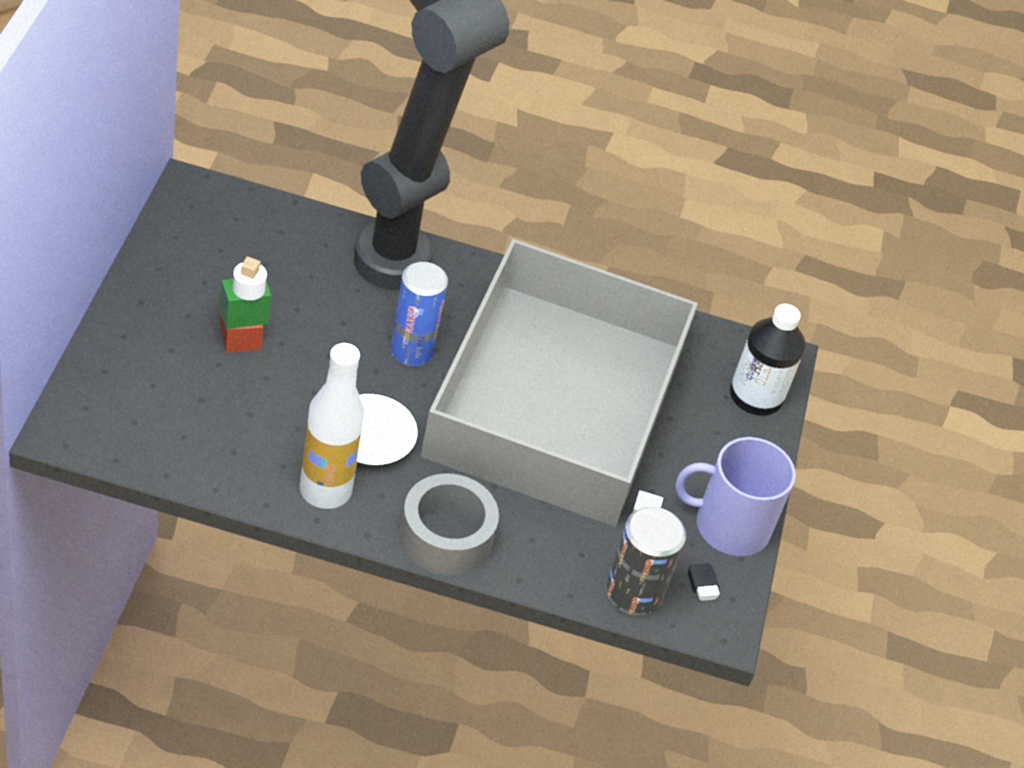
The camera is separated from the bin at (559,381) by 2.46 meters.
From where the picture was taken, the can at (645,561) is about 2.17 meters away.
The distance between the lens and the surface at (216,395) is 2.36 meters.
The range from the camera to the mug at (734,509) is 2.27 meters.
